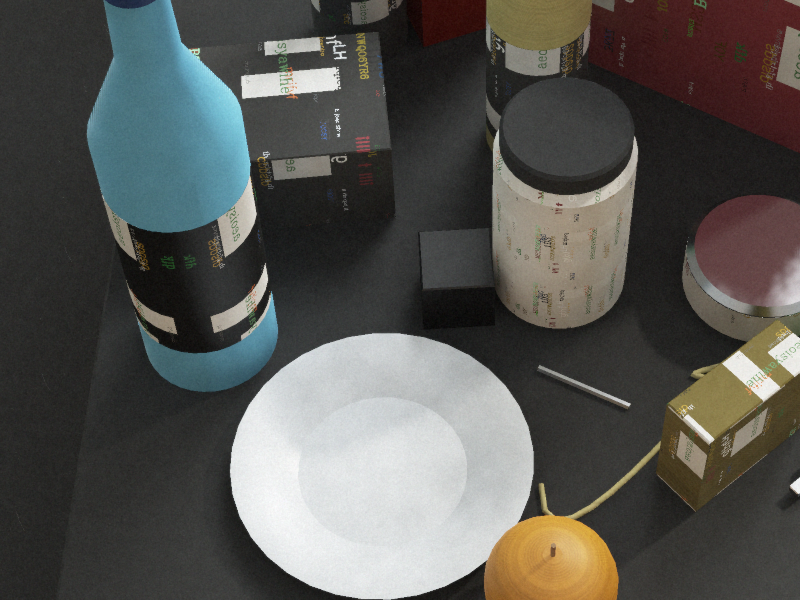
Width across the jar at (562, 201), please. 7.3 centimetres
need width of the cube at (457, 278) 4.0 centimetres
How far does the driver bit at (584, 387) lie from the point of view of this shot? 101.5 centimetres
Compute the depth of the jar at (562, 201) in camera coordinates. 94.2 centimetres
